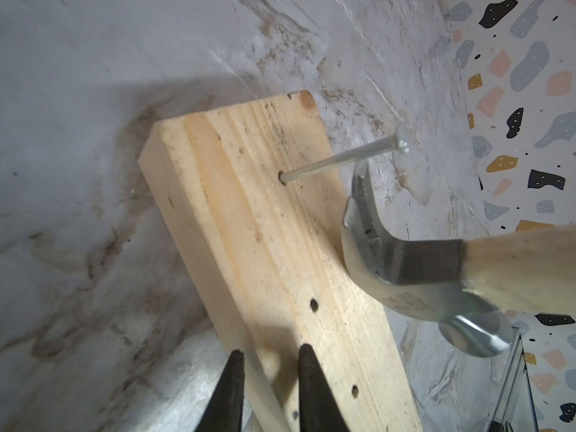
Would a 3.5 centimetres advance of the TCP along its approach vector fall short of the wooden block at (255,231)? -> No
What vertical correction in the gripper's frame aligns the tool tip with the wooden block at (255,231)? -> Up: 4.5 centimetres
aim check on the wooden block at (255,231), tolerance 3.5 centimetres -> No
